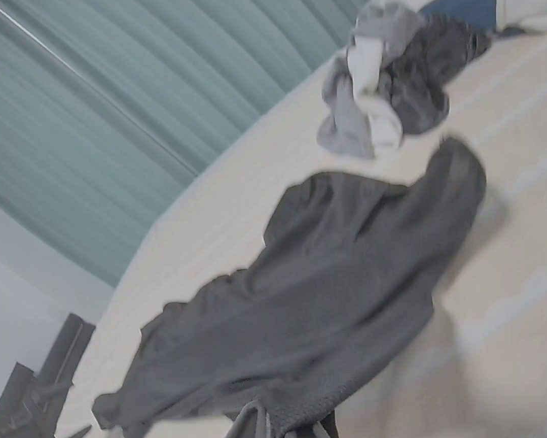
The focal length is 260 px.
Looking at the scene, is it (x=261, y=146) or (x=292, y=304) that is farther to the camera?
(x=261, y=146)

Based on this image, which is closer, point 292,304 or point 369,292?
point 369,292

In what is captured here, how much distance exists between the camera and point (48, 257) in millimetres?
2037

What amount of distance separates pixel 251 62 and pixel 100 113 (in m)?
1.031

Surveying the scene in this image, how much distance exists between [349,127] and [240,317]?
28.2 cm

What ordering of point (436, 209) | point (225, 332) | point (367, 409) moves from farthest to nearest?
1. point (225, 332)
2. point (436, 209)
3. point (367, 409)

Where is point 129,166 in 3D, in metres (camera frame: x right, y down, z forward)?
(-1.028, -0.405, 1.761)

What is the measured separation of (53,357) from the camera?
5.276 feet

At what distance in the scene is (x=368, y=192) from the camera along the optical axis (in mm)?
270

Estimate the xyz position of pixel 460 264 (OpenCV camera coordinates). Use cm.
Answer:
(13.5, 2.8, 16.5)

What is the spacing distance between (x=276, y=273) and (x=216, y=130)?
154.0 cm

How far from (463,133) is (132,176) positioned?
6.566 ft

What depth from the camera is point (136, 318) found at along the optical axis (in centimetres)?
62.3

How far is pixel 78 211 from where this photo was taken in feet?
6.392

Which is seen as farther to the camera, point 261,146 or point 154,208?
point 154,208

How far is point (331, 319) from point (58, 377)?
2.530m

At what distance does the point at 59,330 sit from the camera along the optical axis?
194.6cm

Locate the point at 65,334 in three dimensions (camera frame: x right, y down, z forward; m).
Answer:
(-1.888, 0.963, 1.819)

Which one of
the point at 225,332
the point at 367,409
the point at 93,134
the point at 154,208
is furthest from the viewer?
the point at 154,208

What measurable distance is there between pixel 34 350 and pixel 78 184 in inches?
61.98

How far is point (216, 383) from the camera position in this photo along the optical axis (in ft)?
0.718

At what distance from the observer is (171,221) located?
1.156 meters

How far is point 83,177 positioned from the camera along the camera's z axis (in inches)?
70.11
